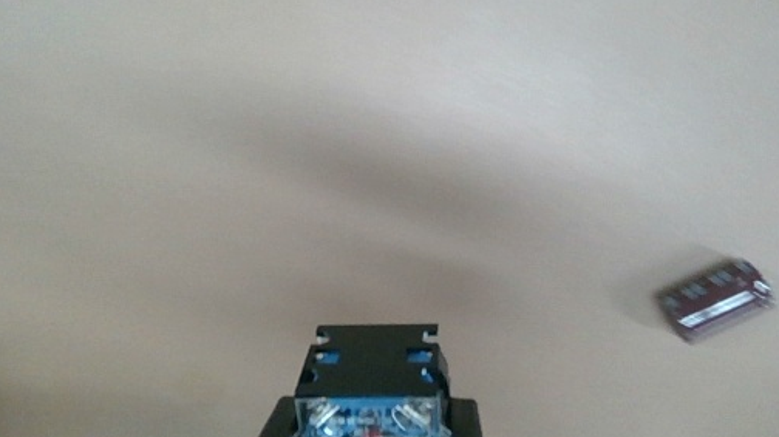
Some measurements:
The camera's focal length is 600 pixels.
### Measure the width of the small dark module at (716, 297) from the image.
35 mm

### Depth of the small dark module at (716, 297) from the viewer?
329 mm

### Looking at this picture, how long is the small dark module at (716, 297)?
56 mm

